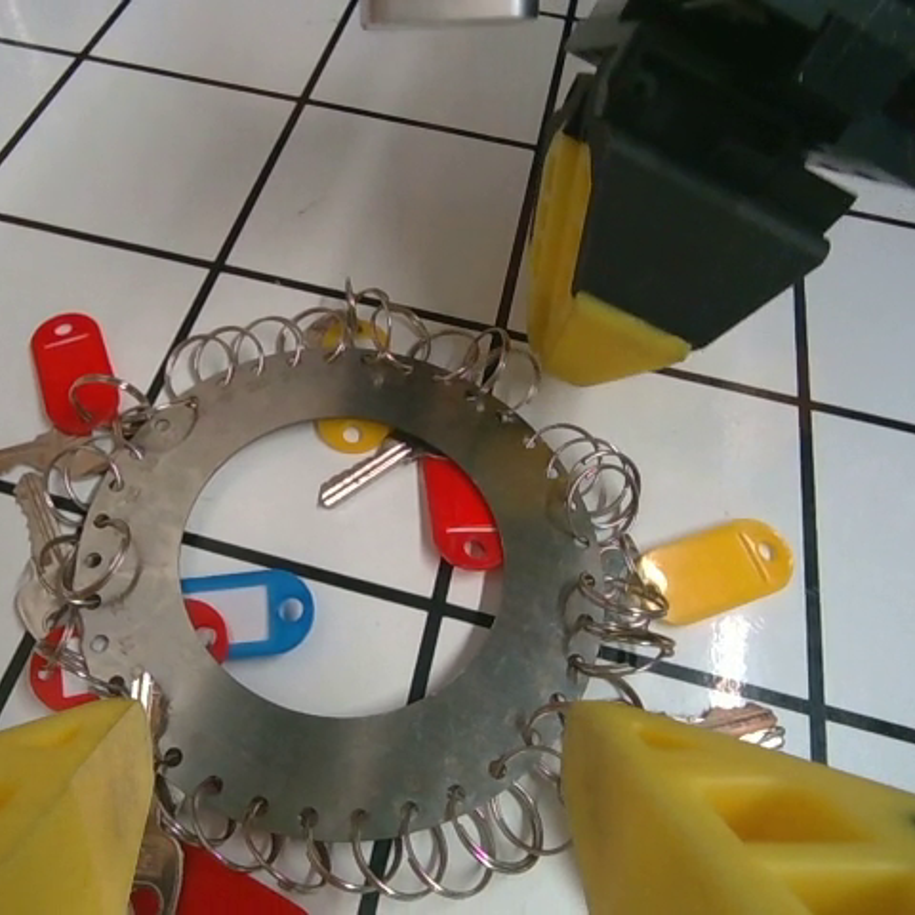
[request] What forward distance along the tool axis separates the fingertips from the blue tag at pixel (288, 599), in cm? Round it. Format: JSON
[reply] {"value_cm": 9}
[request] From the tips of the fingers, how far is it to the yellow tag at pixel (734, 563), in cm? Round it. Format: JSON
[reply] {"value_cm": 16}
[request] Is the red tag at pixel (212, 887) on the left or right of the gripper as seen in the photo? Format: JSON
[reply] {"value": "left"}
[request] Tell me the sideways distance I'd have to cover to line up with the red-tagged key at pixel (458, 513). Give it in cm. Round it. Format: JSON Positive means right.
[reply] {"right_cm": 3}
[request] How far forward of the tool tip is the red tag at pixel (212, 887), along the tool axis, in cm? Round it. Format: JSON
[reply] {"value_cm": 4}
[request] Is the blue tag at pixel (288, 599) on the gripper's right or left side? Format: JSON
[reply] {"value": "left"}
